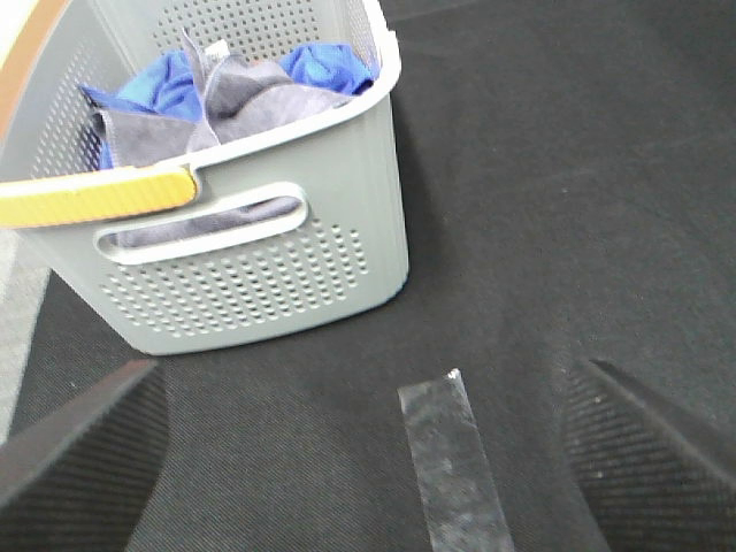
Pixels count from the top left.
Which way the yellow strip moves to reach the towel at column 247, row 93, left or right in the image: right.
The side of the image the basket at column 277, row 286 must move toward to reach the yellow strip is the left.
If the blue cloth at column 328, row 63 were picked up and set down at the yellow strip, it would have traveled across the image to the left.
Pushing the yellow strip to the towel at column 247, row 93 moves it, in depth from the camera, farther
Vertical direction in the photo, the blue cloth at column 328, row 63 to the yellow strip: down.
The depth of the blue cloth at column 328, row 63 relative to the yellow strip, from the camera's perspective: farther.
